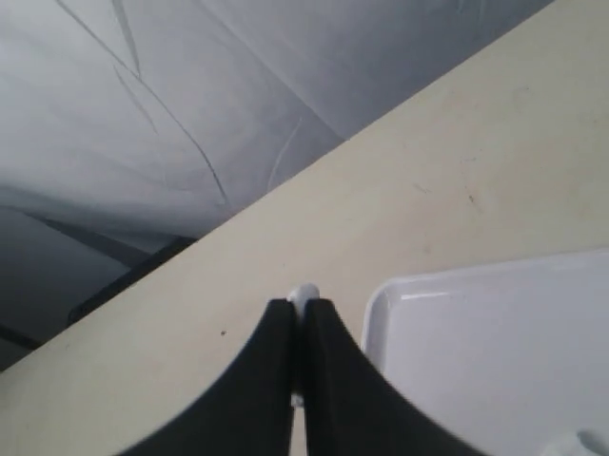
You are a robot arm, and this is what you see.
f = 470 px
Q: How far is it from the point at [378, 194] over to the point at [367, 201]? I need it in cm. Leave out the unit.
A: 1.4
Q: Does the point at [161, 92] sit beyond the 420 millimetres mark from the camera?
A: Yes.
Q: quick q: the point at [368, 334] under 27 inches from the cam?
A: Yes.
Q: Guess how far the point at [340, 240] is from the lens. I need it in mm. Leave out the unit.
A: 510
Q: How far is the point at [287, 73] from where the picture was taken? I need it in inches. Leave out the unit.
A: 26.7
